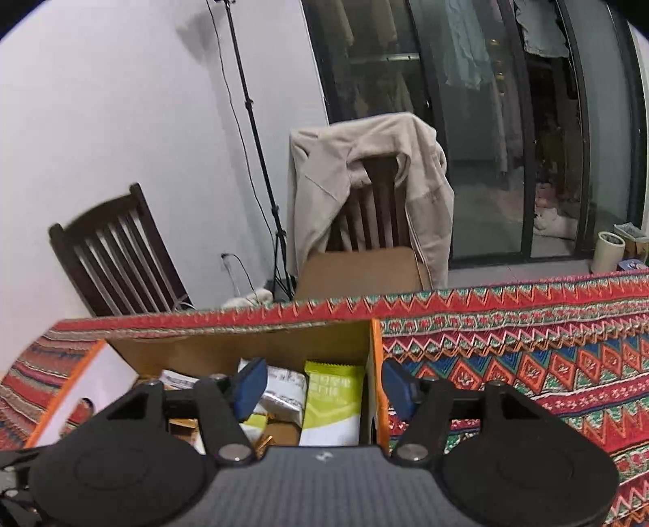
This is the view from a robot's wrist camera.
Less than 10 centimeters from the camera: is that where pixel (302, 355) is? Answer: nope
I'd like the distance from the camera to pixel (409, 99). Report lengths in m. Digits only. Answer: 1.389
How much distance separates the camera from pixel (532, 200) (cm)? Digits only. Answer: 143.8
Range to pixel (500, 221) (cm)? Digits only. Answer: 167.0
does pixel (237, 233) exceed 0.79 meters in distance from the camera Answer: yep
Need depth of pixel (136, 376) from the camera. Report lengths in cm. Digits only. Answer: 31.6
